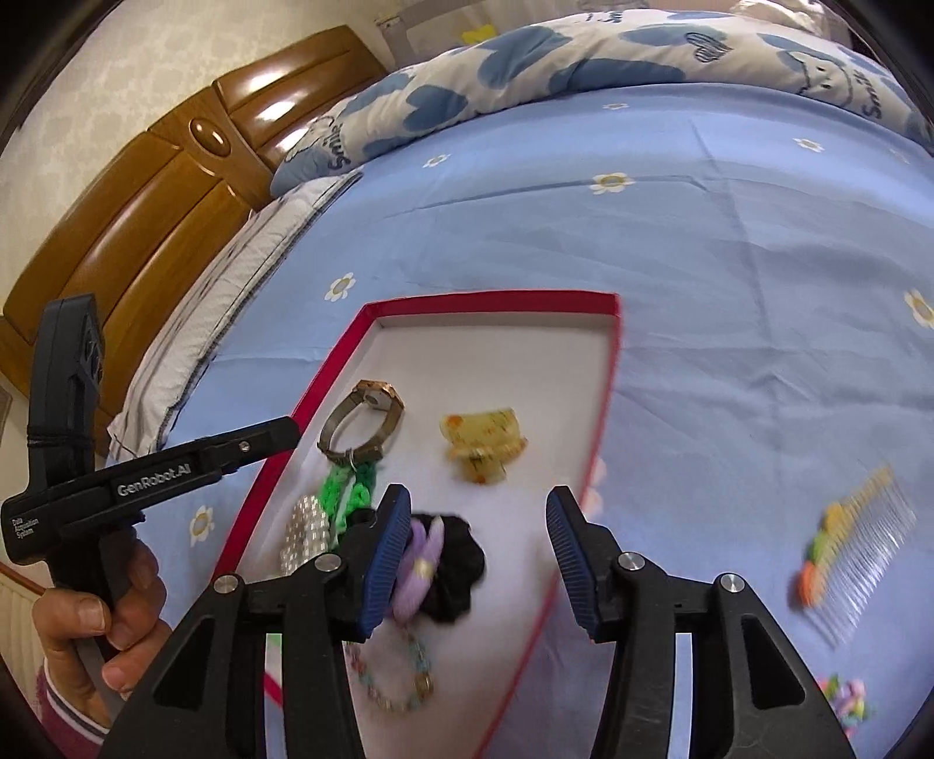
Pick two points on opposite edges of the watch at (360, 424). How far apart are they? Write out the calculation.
Physical span ≈ 5.9 cm
Edges: (341, 465), (381, 382)
Span in the image = sqrt((381 - 341)^2 + (465 - 382)^2) = 92 px
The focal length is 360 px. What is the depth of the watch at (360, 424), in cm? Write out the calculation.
Depth = focal length * physical span / span in the image = 360 * 5.9 / 92 = 23.1 cm
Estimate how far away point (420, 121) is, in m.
0.603
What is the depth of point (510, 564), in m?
0.157
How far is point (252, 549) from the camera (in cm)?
21.2
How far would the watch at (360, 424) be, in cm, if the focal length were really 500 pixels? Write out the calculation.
Depth = focal length * physical span / span in the image = 500 * 5.9 / 92 = 32.1 cm
